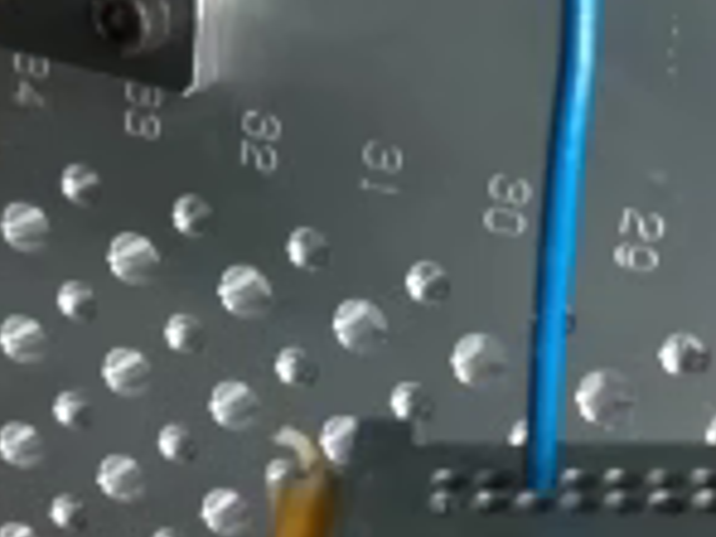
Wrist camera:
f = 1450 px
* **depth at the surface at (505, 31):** 20cm
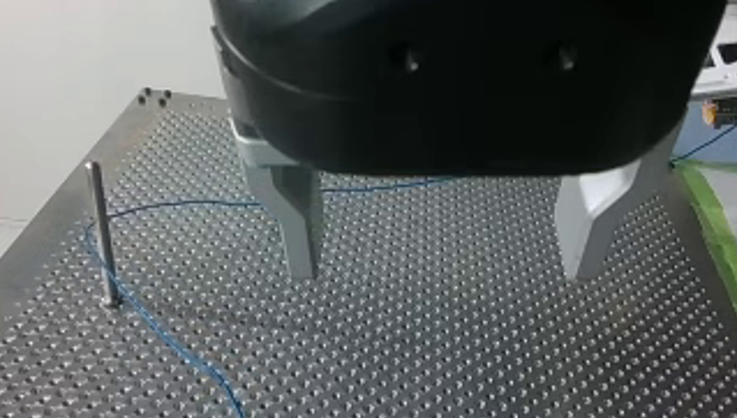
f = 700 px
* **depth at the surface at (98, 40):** 155cm
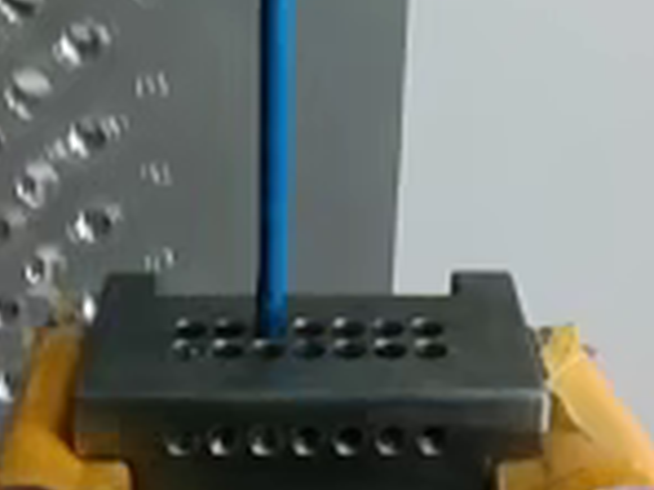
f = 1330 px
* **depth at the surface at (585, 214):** 96cm
